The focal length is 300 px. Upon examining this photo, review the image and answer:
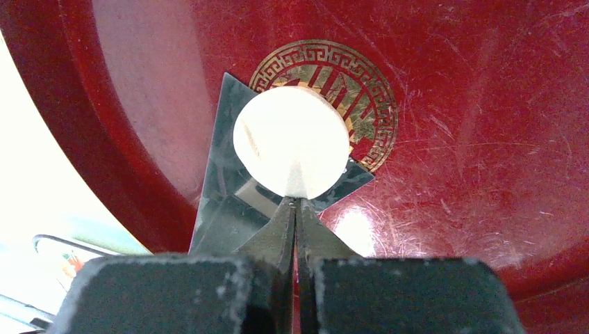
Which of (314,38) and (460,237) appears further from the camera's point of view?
(460,237)

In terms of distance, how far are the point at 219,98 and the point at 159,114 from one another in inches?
1.75

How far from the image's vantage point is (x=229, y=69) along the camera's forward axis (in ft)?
0.452

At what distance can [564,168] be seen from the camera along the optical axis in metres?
0.114

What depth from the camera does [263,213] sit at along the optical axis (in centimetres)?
17.3

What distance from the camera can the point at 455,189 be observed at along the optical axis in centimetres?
13.3

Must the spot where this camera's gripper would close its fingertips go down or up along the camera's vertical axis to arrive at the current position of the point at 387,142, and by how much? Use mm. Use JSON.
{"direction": "up", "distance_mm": 29}

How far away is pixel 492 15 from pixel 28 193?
0.373m

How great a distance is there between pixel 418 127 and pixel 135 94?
14.8 cm

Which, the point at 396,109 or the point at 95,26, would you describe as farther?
the point at 95,26

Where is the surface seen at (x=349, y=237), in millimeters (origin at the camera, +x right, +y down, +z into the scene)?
(30, 39, 170)

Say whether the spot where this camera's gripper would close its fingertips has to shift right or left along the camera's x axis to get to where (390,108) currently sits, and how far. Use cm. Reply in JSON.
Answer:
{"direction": "right", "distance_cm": 3.9}

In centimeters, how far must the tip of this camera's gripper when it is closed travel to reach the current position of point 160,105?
9.2

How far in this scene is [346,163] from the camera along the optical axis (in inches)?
5.65

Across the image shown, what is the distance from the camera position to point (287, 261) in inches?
2.84

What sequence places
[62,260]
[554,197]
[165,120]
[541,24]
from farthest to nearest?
[62,260] → [165,120] → [554,197] → [541,24]

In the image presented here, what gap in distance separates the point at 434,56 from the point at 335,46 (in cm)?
3.7

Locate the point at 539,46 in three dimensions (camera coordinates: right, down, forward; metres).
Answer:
(0.079, -0.039, 0.096)

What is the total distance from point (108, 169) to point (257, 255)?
0.521 feet

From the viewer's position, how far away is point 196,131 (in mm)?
166

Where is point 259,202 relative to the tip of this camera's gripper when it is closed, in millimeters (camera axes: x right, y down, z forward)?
(-21, 3, 22)

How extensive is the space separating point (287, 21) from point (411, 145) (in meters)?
0.073

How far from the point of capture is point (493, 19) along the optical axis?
96 mm

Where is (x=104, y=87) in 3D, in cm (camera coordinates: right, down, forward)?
(-10.9, -4.6, 16.8)

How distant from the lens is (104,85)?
16.8 cm

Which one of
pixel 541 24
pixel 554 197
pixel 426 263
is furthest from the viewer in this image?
pixel 554 197

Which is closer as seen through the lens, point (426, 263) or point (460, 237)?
point (426, 263)
